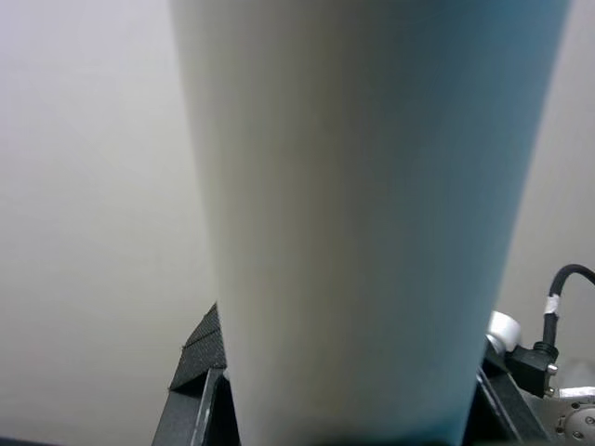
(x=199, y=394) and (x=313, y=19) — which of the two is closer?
(x=313, y=19)

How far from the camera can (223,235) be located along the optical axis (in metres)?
0.051

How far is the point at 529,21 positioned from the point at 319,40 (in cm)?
2.2

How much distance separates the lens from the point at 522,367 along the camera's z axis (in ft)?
0.878

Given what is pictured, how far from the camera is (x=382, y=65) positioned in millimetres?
36

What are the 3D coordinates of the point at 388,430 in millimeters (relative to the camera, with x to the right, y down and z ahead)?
(13, 31, 56)

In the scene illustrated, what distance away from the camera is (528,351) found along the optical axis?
27.6 cm

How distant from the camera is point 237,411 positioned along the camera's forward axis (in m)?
0.064

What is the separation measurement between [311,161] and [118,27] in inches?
16.60

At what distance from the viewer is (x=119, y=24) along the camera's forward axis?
37.2 centimetres

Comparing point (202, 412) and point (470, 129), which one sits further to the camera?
point (202, 412)

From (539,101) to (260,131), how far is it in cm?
3.4

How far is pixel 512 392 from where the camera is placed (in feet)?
0.220

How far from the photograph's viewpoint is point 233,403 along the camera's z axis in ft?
0.214

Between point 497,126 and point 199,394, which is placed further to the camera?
point 199,394

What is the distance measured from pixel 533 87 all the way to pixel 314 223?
0.030m

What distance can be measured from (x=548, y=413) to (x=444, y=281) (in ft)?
1.004

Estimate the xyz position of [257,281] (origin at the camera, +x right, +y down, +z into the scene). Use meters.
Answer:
(-0.005, 0.008, 0.050)

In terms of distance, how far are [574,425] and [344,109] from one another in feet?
1.110

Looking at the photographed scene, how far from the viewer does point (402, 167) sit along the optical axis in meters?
0.040

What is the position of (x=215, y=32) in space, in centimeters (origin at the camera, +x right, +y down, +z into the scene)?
(-0.9, -2.0, 4.0)
